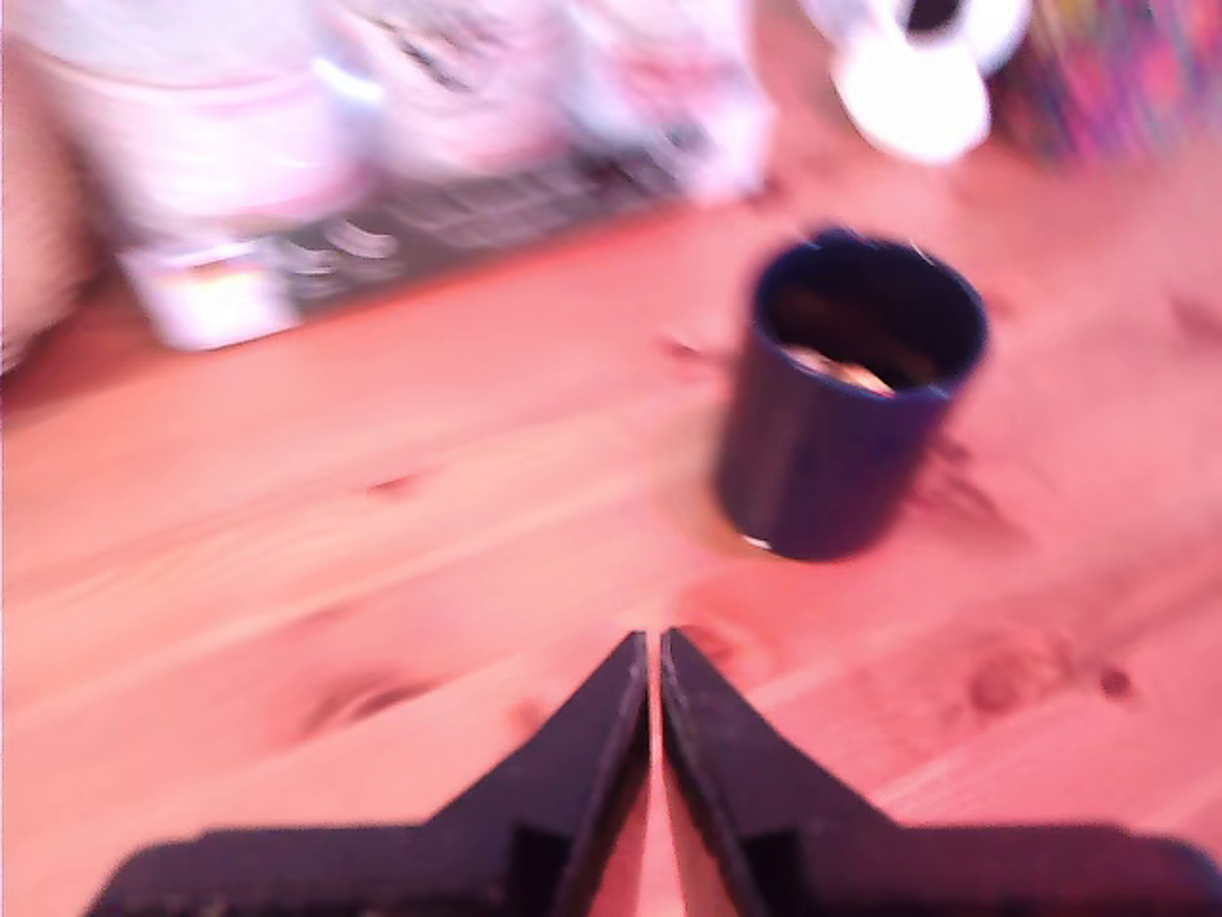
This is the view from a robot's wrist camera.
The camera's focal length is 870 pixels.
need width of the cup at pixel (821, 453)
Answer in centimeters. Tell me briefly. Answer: That'd be about 7.0 cm.
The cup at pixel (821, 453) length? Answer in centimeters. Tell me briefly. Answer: around 12.3 cm
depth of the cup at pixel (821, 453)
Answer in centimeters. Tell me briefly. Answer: Somewhere near 29.2 cm.
